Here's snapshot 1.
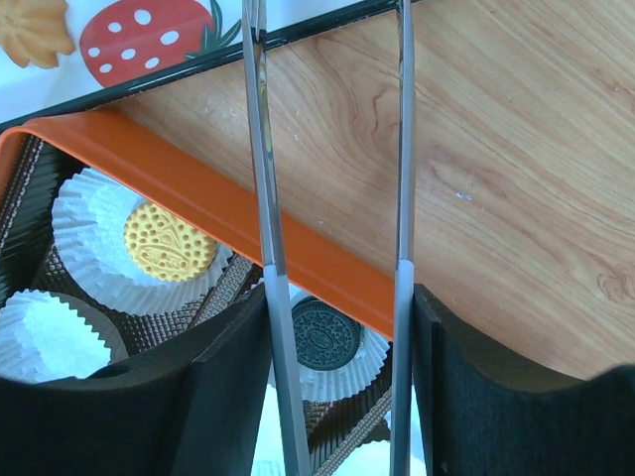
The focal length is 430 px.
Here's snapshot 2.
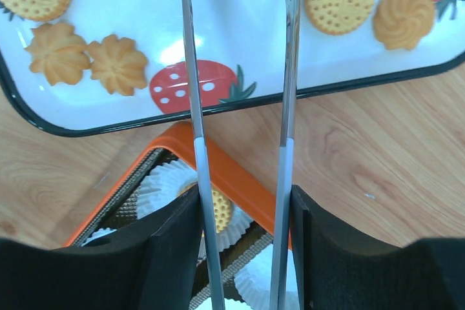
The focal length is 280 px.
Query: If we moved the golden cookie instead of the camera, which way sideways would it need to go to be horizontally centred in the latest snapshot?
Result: Left.
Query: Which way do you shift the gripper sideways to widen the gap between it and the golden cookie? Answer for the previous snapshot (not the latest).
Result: Right.
